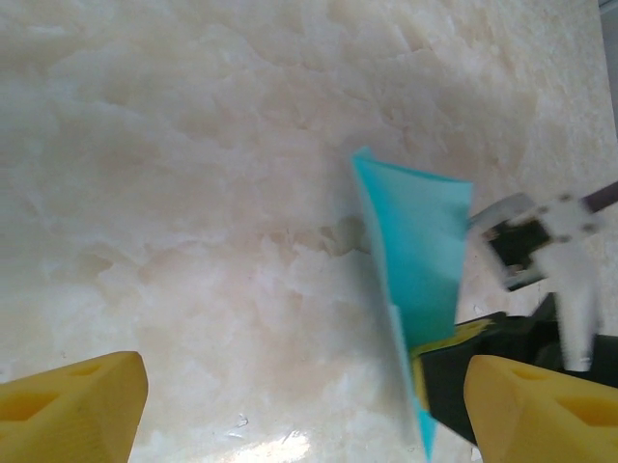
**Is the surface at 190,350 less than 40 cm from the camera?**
yes

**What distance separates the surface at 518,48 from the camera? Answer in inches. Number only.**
17.3

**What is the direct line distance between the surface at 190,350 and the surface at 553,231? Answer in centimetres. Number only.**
18.2

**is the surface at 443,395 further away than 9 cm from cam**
yes

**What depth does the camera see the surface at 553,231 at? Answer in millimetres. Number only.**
172

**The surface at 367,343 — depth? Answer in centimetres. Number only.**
25.5

